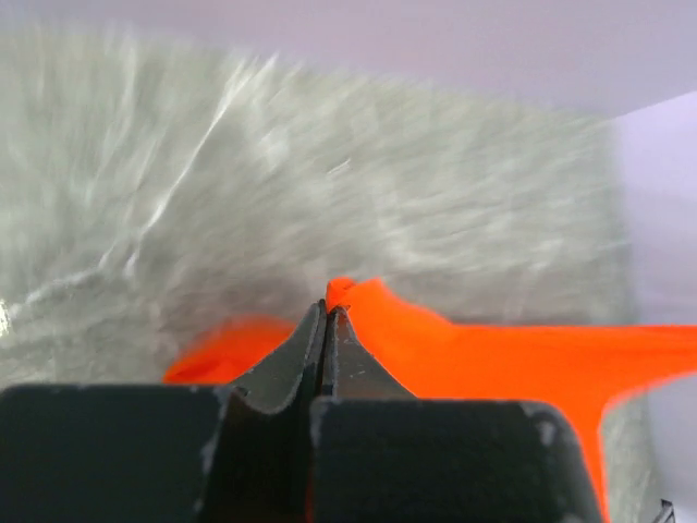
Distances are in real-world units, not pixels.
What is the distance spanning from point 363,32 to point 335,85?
6.3 centimetres

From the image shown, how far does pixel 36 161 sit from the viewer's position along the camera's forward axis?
25.6 centimetres

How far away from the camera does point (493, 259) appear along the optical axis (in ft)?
1.71

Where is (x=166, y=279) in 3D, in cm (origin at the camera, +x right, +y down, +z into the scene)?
(-12.6, 1.1, 29.5)

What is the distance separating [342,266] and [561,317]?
0.39 meters

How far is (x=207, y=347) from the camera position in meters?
0.31

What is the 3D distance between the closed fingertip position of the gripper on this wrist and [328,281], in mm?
224

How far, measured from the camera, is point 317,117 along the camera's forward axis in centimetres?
38.2

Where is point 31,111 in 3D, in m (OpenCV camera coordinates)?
(-0.192, -0.093, 0.256)

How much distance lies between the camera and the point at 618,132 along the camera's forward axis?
75.6 cm

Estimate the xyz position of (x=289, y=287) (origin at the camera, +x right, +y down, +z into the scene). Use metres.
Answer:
(-0.048, 0.019, 0.351)

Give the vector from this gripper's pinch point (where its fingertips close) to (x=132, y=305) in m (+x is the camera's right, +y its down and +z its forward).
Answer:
(-0.136, 0.010, 0.132)

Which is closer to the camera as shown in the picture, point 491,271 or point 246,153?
point 246,153

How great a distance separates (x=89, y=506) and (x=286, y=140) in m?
0.36

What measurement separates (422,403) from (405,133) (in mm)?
443

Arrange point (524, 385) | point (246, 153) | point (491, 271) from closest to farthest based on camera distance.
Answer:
1. point (246, 153)
2. point (524, 385)
3. point (491, 271)

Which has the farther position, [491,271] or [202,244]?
[491,271]

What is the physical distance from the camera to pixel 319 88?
15.19 inches

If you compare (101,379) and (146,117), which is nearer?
(101,379)

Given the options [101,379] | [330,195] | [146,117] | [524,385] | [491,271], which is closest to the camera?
[101,379]

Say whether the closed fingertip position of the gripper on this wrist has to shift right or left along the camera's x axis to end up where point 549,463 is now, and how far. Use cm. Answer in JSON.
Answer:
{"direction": "right", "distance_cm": 2.0}

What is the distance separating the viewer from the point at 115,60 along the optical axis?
287mm

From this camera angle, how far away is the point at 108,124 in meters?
0.28

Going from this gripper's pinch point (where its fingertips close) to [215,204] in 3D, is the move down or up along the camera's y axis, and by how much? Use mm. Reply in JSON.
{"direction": "up", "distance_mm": 63}

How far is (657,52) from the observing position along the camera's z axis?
0.49 meters

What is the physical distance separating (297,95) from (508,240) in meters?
0.32

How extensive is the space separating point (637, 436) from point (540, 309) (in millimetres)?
366
